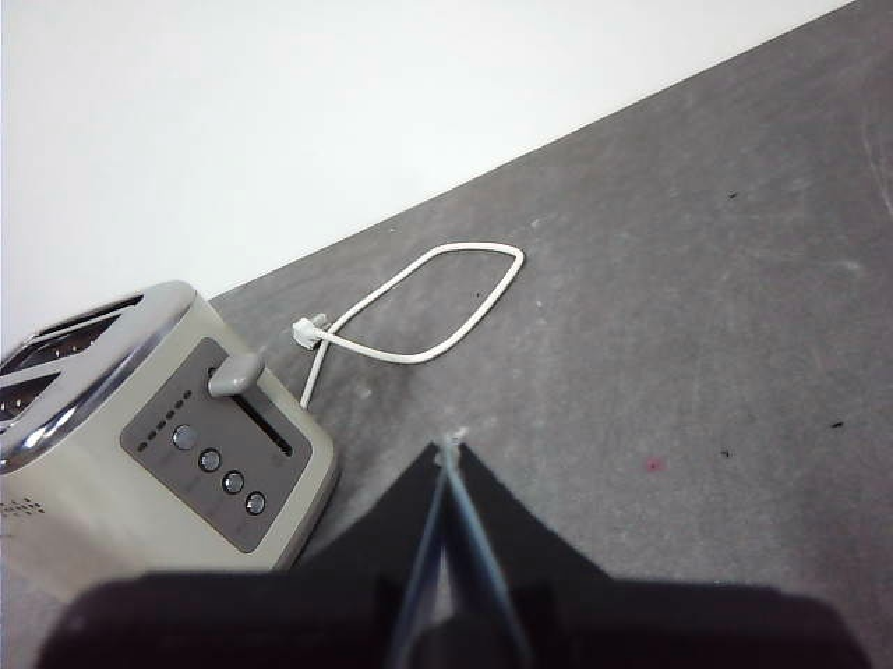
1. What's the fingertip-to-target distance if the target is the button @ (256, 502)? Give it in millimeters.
The button @ (256, 502) is 286 mm away.
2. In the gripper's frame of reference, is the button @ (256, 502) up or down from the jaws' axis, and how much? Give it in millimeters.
Move 161 mm down.
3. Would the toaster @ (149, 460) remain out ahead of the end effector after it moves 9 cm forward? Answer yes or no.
yes
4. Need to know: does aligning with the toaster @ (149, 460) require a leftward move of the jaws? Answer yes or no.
yes
